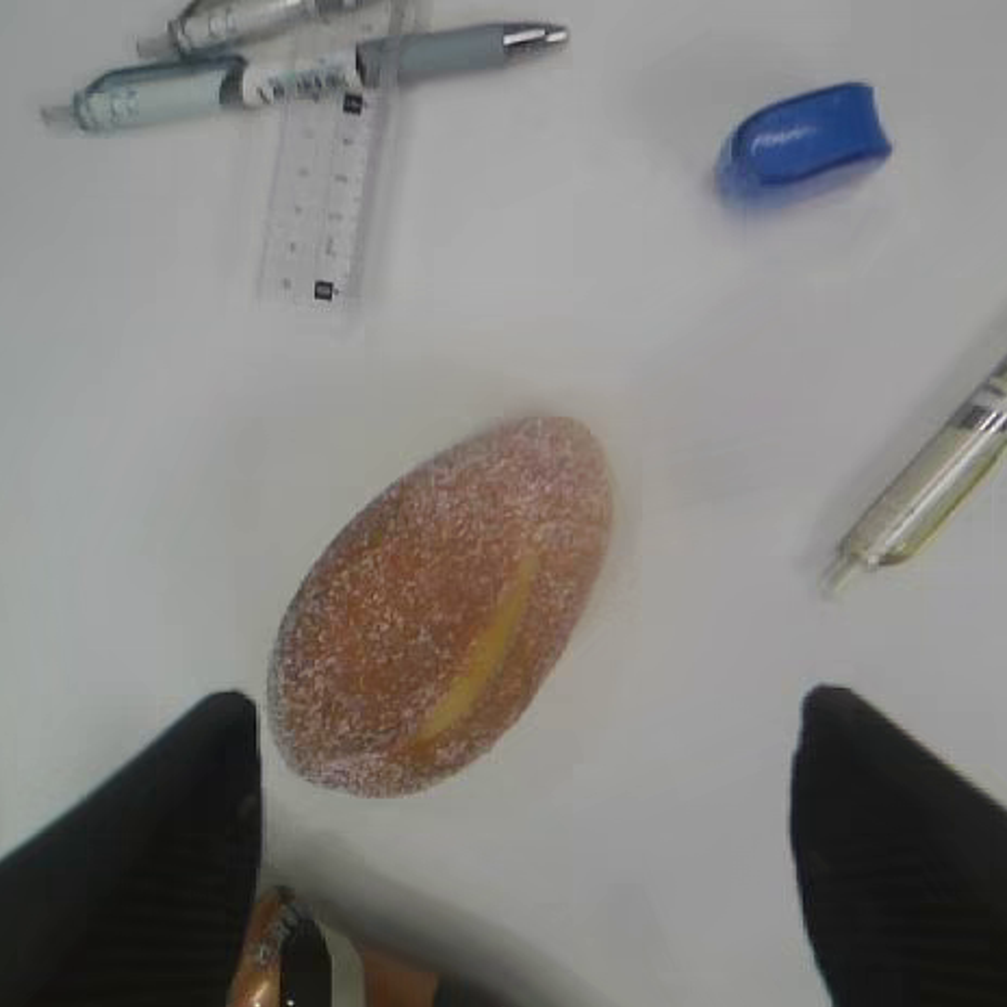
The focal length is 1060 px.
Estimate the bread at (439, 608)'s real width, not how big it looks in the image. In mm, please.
58
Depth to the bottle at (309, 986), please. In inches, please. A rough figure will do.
11
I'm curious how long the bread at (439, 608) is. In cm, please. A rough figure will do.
11
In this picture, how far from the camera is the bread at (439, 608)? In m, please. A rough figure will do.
0.24
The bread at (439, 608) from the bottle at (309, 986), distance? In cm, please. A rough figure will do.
11
